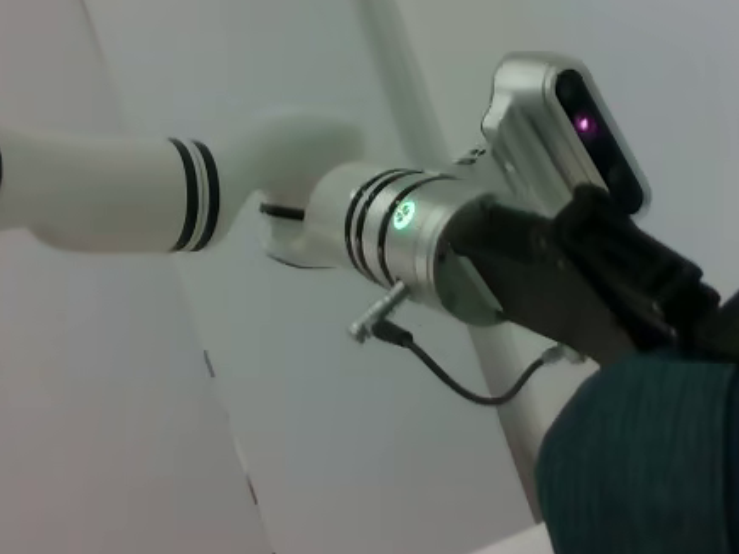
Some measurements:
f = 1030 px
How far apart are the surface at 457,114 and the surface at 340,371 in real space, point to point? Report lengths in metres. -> 0.4 metres
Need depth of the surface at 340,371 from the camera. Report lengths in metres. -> 1.5 metres
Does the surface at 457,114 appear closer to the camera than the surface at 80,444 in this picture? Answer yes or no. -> Yes
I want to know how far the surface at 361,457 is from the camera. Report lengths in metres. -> 1.5 metres
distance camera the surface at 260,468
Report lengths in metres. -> 1.5 metres
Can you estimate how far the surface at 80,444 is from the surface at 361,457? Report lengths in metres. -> 0.4 metres
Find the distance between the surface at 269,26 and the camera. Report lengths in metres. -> 1.5 metres
